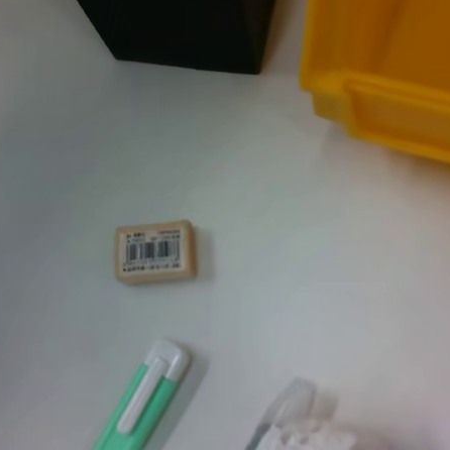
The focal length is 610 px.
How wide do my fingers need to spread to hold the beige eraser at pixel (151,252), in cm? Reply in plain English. The estimated width of the beige eraser at pixel (151,252) is 2.3 cm.
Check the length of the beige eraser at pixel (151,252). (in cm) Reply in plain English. Measured along its longest side, the beige eraser at pixel (151,252) is about 3.2 cm.
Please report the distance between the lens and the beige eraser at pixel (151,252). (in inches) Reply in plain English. Measured from the camera, the beige eraser at pixel (151,252) is 9.5 in away.
